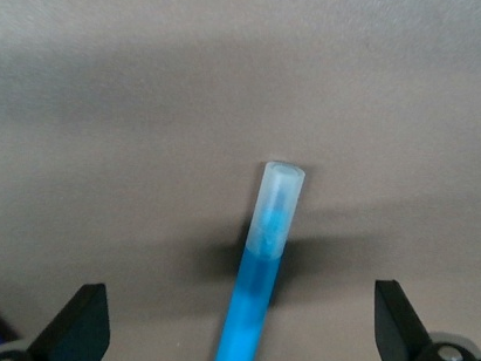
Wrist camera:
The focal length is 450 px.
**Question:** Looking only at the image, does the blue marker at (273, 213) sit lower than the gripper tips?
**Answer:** No.

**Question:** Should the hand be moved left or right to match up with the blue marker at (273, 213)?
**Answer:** The blue marker at (273, 213)? right.

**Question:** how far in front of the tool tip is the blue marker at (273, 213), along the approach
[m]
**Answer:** 0.016 m.

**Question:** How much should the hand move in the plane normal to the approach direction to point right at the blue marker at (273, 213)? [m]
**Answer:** Move 0.011 m to the right and 0.023 m up.

